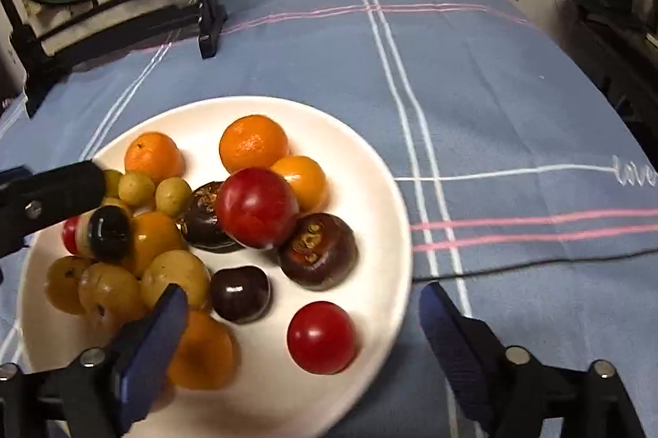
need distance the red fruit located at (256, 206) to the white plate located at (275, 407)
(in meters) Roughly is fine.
Roughly 0.10 meters.

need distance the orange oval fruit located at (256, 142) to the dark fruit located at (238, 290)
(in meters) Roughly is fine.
Roughly 0.09 meters.

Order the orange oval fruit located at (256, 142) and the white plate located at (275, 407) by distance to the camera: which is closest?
The white plate.

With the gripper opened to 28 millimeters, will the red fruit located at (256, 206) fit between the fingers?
No.

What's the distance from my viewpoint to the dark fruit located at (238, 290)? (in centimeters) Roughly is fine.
Roughly 16 centimeters.

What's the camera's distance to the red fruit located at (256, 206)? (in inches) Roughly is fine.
Roughly 6 inches.

